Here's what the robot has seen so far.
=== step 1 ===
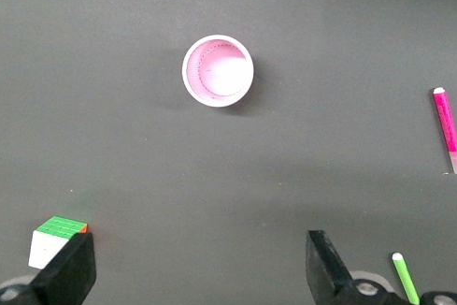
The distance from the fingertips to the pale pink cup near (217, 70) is 39.4 cm.
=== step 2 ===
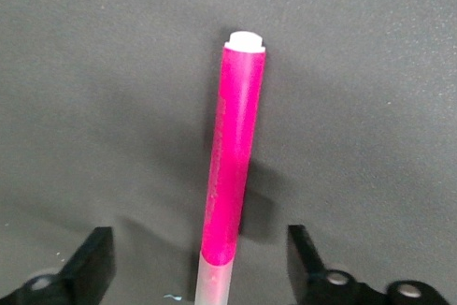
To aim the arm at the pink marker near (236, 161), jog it 1.5 cm to the right and 4.8 cm up.
